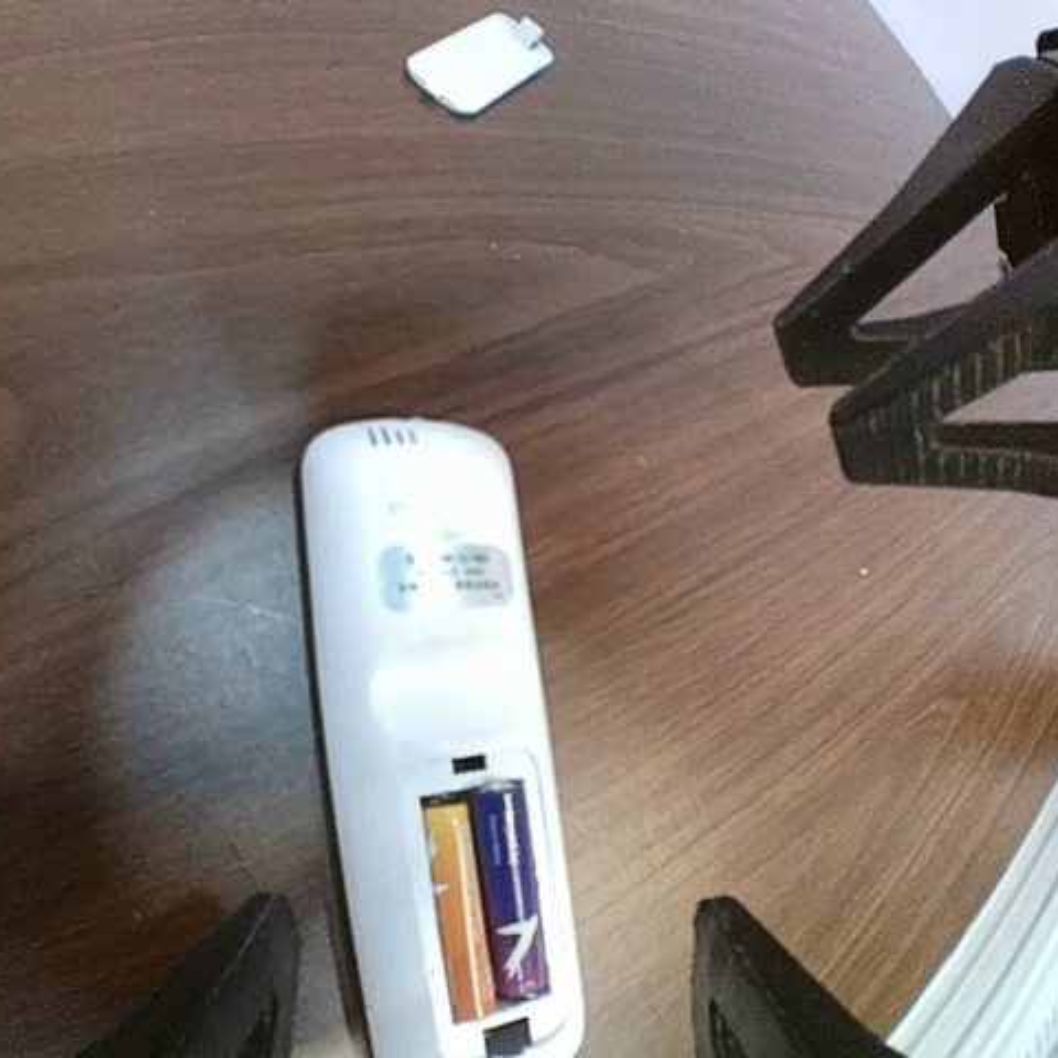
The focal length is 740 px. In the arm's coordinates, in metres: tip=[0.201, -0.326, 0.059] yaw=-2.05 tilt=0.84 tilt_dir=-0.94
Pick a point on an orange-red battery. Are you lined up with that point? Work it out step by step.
Orange-red battery: pixel (446, 821)
Spot straight below the gripper: (408, 898)
Offset right in the picture ~ 0.006 m
Offset up in the picture ~ 0.014 m
Picture right, in the arm's axes = (cos(yaw), sin(yaw)) = (cos(-2.05), sin(-2.05)) = (-0.461, -0.887)
Picture up, in the arm's axes = (-sin(yaw), cos(yaw)) = (0.887, -0.461)
Move = offset right * picture right + offset up * picture up = 0.006 * (-0.461, -0.887) + 0.014 * (0.887, -0.461) = (0.010, -0.012) m
Goal = tip + move = (0.201, -0.326) + (0.010, -0.012) = (0.211, -0.338) m
Length of the move = sqrt(0.010**2 + (-0.012)**2) = 0.016 m
Lined up (within 0.02 m)? 0.016 < 0.02, so yes
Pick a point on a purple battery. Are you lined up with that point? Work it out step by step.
Purple battery: pixel (499, 803)
Spot straight below the gripper: (408, 898)
Offset right in the picture ~ 0.017 m
Offset up in the picture ~ 0.018 m
Picture right, in the arm's axes = (cos(yaw), sin(yaw)) = (cos(-2.05), sin(-2.05)) = (-0.461, -0.887)
Picture up, in the arm's axes = (-sin(yaw), cos(yaw)) = (0.887, -0.461)
Move = offset right * picture right + offset up * picture up = 0.017 * (-0.461, -0.887) + 0.018 * (0.887, -0.461) = (0.008, -0.023) m
Goal = tip + move = (0.201, -0.326) + (0.008, -0.023) = (0.209, -0.349) m
Length of the move = sqrt(0.008**2 + (-0.023)**2) = 0.024 m
Lined up (within 0.02 m)? 0.024 >= 0.02, so no
